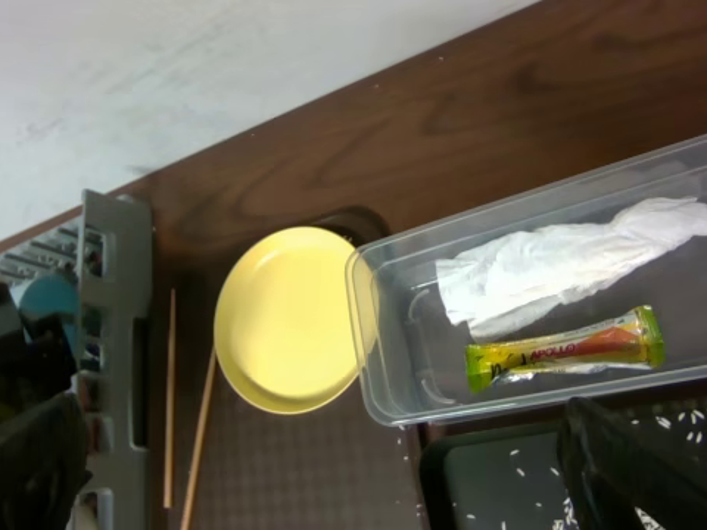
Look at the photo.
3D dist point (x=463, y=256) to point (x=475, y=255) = 0.4 inches
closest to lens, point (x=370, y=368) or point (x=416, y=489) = Point (x=370, y=368)
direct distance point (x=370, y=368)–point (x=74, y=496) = 10.5 inches
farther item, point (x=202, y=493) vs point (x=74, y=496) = Point (x=202, y=493)
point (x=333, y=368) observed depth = 18.0 inches
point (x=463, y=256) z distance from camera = 15.4 inches
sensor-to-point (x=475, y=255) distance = 15.3 inches
